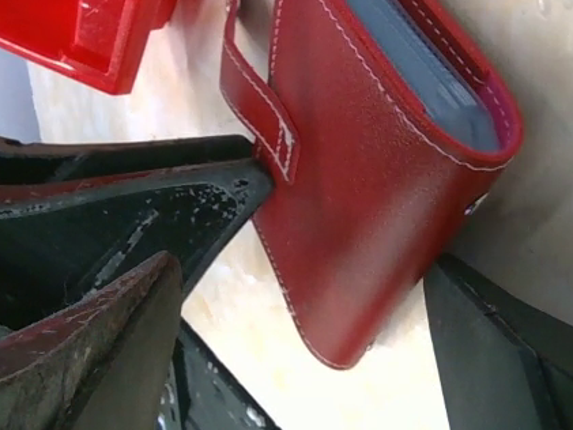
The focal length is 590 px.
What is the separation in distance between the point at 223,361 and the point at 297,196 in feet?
0.553

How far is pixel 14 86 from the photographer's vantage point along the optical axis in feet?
2.050

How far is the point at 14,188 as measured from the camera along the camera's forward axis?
169 mm

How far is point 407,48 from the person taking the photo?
0.397ft

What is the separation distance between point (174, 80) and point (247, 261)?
3.56 inches

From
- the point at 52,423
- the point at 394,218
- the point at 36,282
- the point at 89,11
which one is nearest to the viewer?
the point at 52,423

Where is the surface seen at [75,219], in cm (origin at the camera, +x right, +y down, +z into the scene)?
(-5.9, 0.1, 17.1)

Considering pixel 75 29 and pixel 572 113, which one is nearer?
pixel 572 113

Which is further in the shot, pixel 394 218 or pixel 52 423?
pixel 394 218

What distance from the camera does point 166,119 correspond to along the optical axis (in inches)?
11.47

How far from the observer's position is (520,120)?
108 mm

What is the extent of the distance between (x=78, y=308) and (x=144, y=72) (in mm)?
217

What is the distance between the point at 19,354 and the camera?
86 mm

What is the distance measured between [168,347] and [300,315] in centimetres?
6.1

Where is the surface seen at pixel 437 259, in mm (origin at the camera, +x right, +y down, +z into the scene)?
(36, 10, 137)

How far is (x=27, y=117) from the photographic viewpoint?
0.642 m

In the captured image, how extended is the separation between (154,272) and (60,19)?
157 mm

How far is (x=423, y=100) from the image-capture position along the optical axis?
0.377 ft

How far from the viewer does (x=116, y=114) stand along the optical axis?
1.198 ft

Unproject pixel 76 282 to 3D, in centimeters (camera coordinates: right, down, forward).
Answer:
(-6.1, 2.0, 17.8)

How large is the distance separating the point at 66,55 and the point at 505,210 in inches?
7.26

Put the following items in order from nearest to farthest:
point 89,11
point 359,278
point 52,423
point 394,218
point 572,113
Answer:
1. point 52,423
2. point 572,113
3. point 394,218
4. point 359,278
5. point 89,11

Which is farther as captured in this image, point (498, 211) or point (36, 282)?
point (36, 282)
